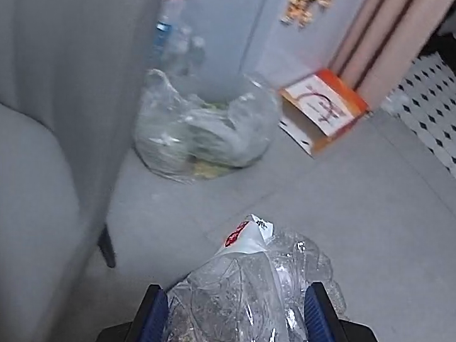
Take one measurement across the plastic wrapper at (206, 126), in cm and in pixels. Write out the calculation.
Actual size ≈ 23.7 cm
Edge pixels: (203, 177), (210, 86)
Size in the image = √((210 − 203)² + (177 − 86)²) = 91 px
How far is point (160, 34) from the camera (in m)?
0.846
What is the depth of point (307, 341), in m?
0.121
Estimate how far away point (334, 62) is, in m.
1.247
